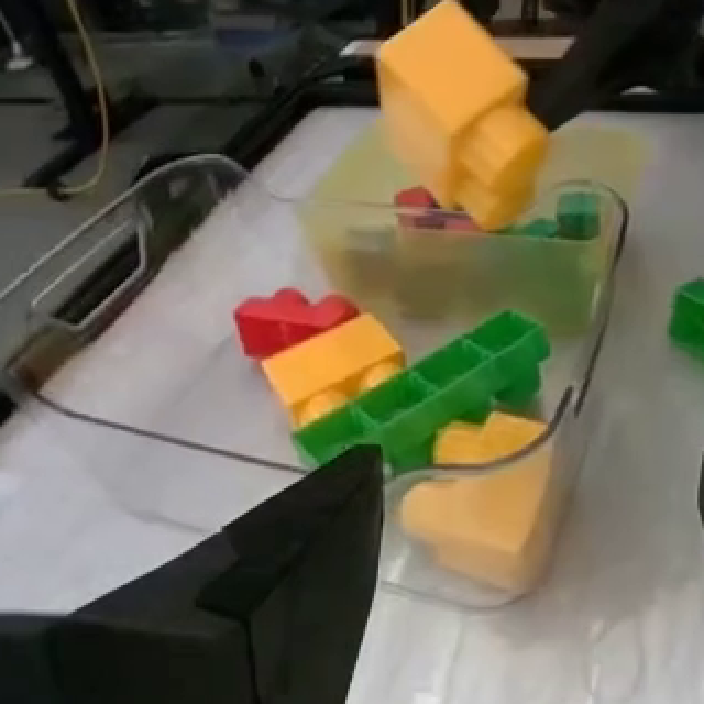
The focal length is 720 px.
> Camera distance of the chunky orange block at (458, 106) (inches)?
about 9.6 inches
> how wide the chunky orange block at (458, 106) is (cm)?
about 7.4 centimetres
